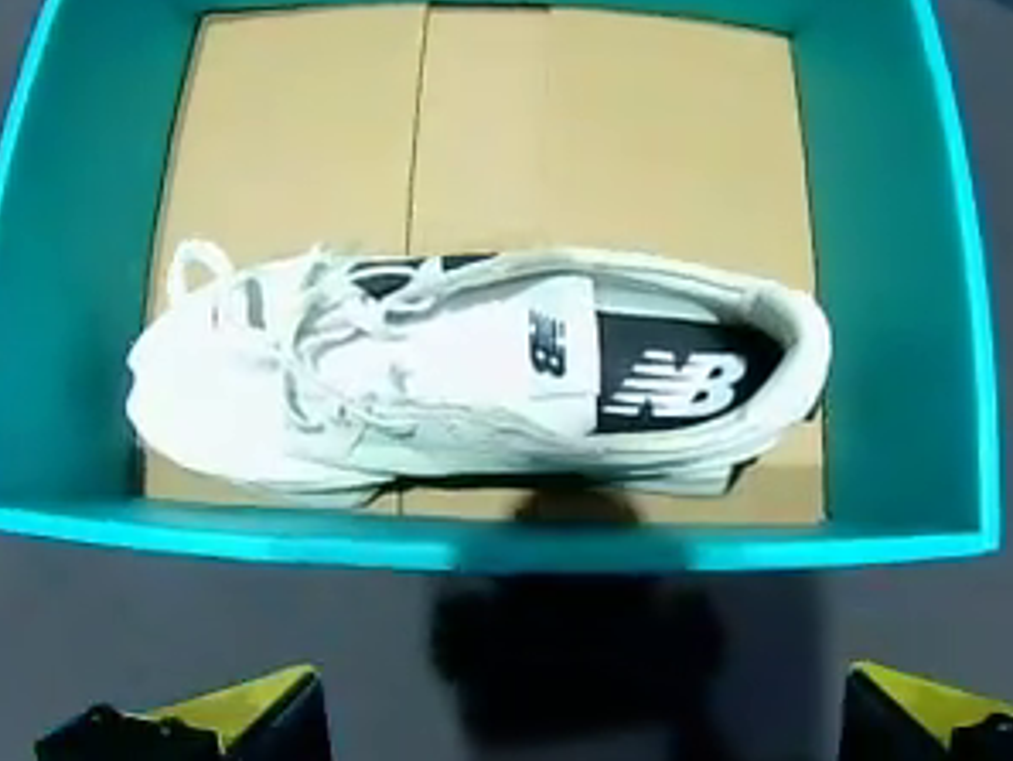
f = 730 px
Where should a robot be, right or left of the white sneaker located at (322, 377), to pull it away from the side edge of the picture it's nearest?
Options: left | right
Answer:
right
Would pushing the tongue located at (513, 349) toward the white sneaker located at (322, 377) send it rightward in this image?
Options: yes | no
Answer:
no
